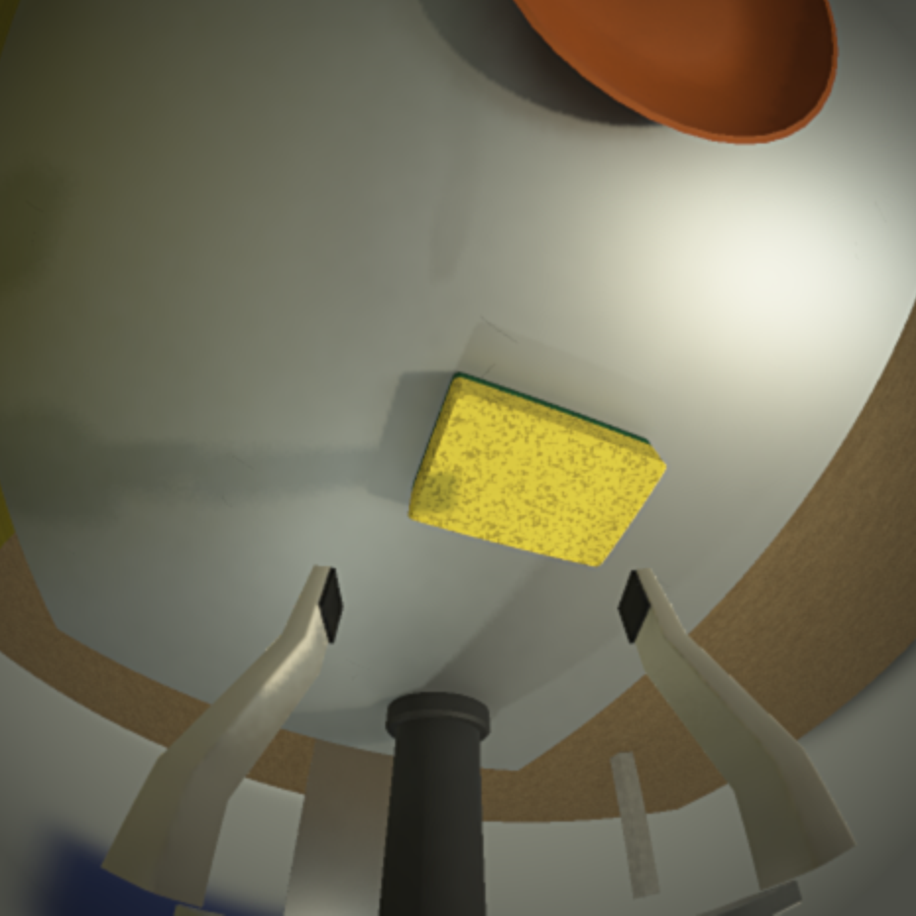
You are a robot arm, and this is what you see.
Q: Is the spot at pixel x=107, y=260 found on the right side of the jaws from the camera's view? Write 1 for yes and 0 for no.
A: 0
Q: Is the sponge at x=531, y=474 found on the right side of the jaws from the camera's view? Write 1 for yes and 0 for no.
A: 1
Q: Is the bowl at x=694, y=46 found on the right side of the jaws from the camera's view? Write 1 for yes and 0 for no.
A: 1
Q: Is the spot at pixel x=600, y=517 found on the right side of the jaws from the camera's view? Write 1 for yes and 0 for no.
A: 1
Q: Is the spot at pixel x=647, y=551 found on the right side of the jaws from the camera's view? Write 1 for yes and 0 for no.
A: 1
